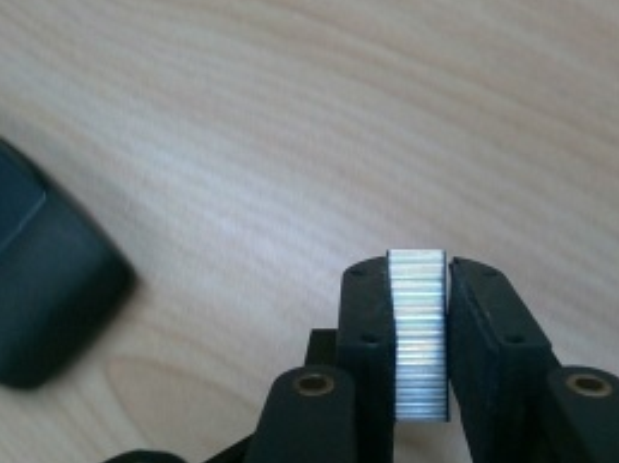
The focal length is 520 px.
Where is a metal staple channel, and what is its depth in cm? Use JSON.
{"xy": [413, 265], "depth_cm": 10.6}
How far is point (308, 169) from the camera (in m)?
0.148
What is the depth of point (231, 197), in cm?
14.6
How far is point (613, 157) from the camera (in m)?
0.146
